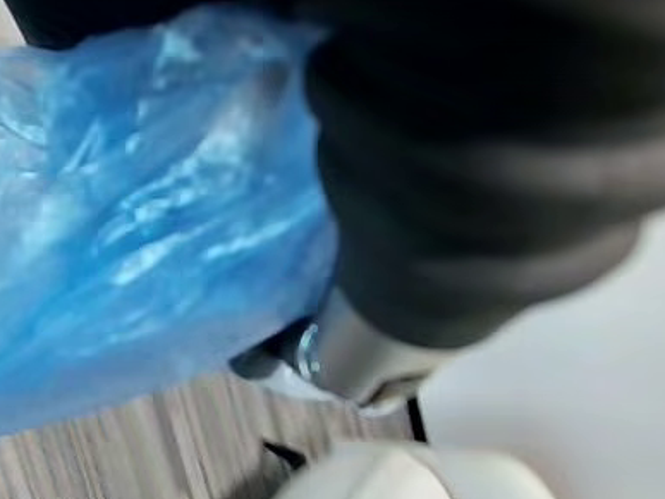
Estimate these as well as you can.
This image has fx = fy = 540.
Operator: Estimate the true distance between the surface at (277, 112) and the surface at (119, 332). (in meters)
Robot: 0.055 meters.
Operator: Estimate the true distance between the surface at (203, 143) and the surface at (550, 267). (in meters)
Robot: 0.062 meters.
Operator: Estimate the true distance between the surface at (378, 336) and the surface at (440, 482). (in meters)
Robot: 0.825 meters.
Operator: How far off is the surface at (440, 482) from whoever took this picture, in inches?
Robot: 32.9 inches.
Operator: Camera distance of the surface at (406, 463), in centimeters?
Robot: 86.0 centimeters.
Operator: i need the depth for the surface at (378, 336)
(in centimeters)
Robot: 10.3 centimeters.
